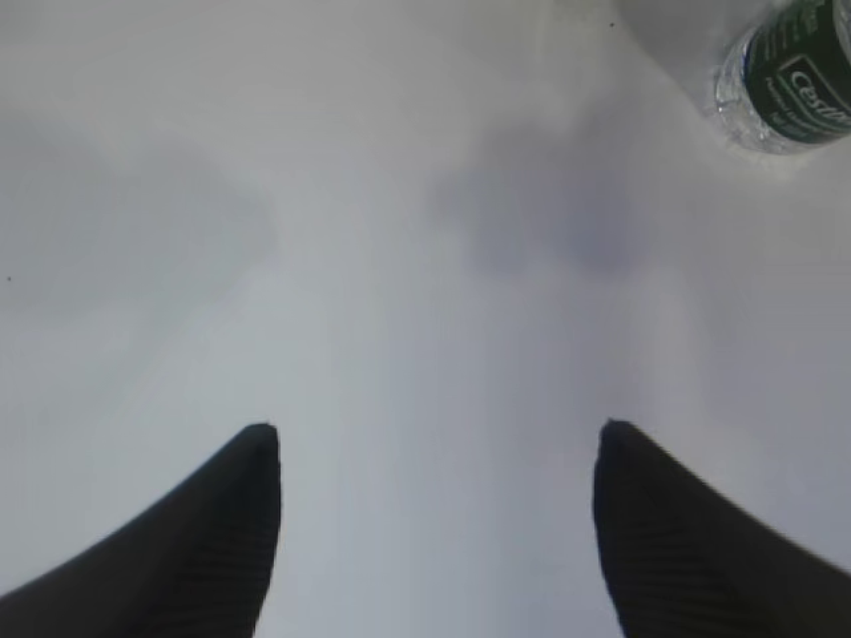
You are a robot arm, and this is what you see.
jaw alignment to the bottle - right: 13 cm / up: 6 cm
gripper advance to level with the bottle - 16 cm
